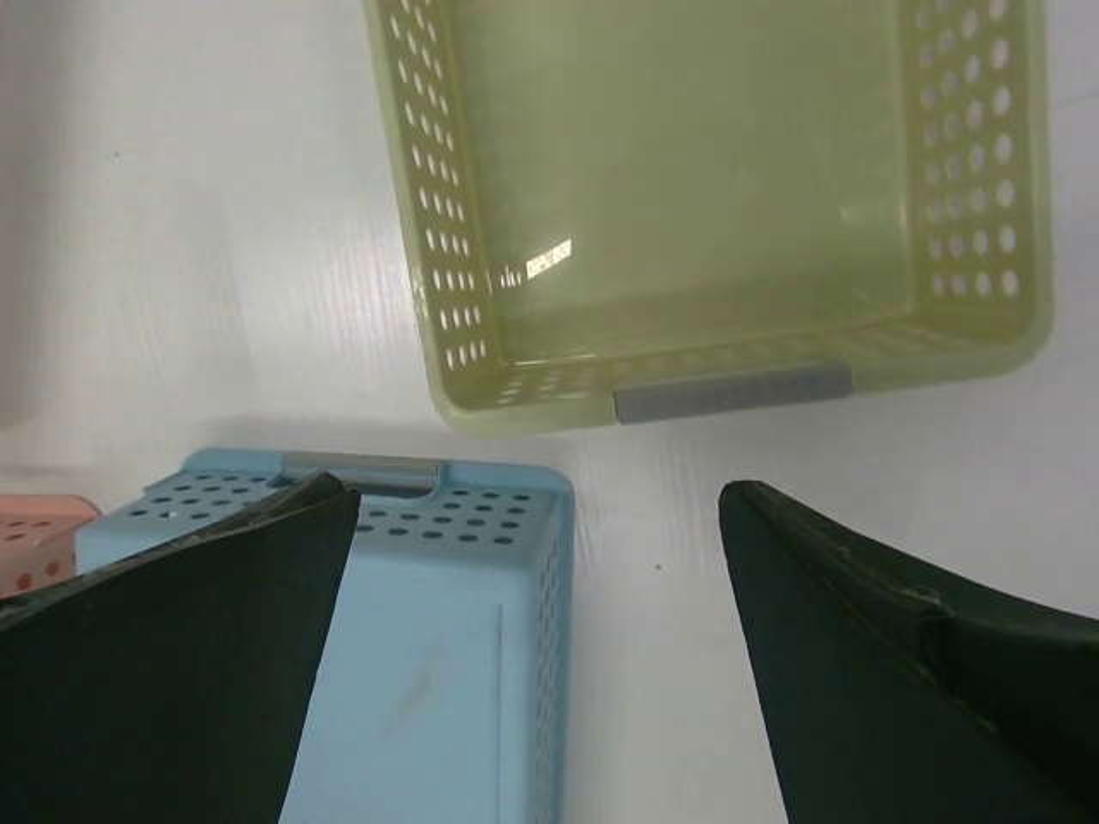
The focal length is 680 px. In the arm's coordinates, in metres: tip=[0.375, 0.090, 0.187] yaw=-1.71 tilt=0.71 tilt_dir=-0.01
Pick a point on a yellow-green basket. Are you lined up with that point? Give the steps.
Yellow-green basket: pixel (722, 392)
Going straight down, the gripper lands at: (566, 415)
Error right in the image ~ 0.054 m
Error up in the image ~ 0.010 m
Image right, in the arm's axes = (cos(yaw), sin(yaw)) = (cos(-1.71), sin(-1.71)) = (-0.139, -0.990)
Image up, in the arm's axes = (-sin(yaw), cos(yaw)) = (0.990, -0.139)
Move = error right * image right + error up * image up = 0.054 * (-0.139, -0.990) + 0.010 * (0.990, -0.139) = (0.002, -0.055) m
Target = tip + move = (0.375, 0.090) + (0.002, -0.055) = (0.377, 0.035) m
Distance to move = sqrt(0.002**2 + (-0.055)**2) = 0.055 m
Lined up (within 0.02 m)? 0.055 >= 0.02, so no
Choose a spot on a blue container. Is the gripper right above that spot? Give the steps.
Blue container: pixel (430, 653)
Going straight down, the gripper lands at: (566, 415)
Error right in the image ~ -0.052 m
Error up in the image ~ -0.095 m
Image right, in the arm's axes = (cos(yaw), sin(yaw)) = (cos(-1.71), sin(-1.71)) = (-0.139, -0.990)
Image up, in the arm's axes = (-sin(yaw), cos(yaw)) = (0.990, -0.139)
Move = error right * image right + error up * image up = -0.052 * (-0.139, -0.990) + (-0.095) * (0.990, -0.139) = (-0.087, 0.065) m
Target = tip + move = (0.375, 0.090) + (-0.087, 0.065) = (0.288, 0.155) m
Distance to move = sqrt((-0.087)**2 + 0.065**2) = 0.109 m
Lined up (within 0.02 m)? 0.109 >= 0.02, so no
